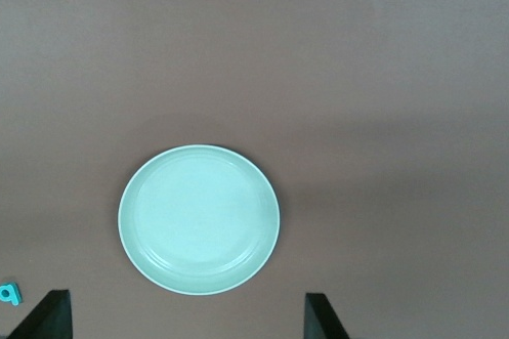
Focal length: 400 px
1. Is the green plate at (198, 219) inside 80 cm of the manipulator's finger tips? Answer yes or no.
yes
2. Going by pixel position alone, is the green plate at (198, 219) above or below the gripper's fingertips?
above
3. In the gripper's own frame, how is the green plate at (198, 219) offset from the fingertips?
1.1 cm left; 6.1 cm down; 34.3 cm forward
